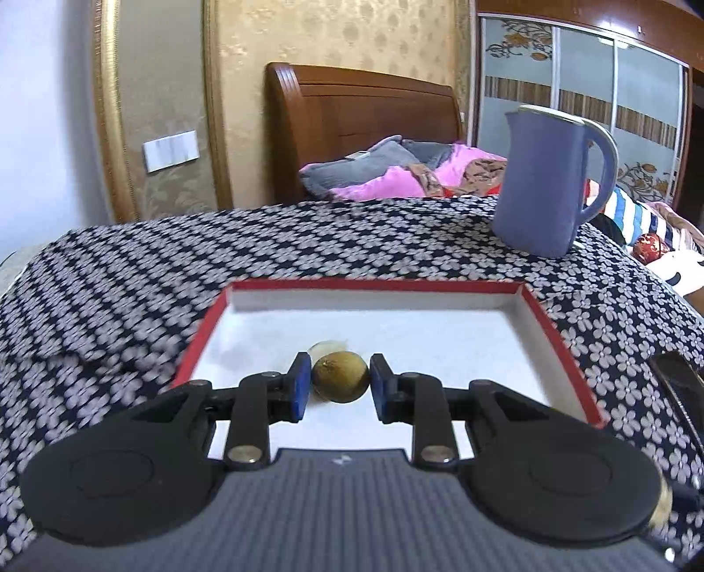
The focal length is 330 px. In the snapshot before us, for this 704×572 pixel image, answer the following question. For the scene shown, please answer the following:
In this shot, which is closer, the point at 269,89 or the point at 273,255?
the point at 273,255

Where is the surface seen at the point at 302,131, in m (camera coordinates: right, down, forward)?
(-0.140, -0.540, 1.096)

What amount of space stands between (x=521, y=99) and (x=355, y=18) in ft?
7.51

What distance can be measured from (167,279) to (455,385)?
0.36 metres

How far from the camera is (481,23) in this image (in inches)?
94.32

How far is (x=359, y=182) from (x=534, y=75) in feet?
9.21

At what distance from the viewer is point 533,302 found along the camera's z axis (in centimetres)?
29.4

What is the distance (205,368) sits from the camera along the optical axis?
0.25 meters

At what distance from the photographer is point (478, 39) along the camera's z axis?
2.51m

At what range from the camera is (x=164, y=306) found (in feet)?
1.12

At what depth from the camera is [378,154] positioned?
134.9 centimetres

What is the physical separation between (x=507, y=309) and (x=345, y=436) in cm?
22.3

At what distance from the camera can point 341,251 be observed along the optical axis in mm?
450

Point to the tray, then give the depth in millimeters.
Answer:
(519, 343), 289 millimeters

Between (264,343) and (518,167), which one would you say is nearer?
(264,343)

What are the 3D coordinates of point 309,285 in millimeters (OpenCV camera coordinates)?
(-31, 5, 320)

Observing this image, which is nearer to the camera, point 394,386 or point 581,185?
point 394,386

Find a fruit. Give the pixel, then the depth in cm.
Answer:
(341, 382), 12.9 cm

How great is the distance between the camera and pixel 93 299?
35.1cm
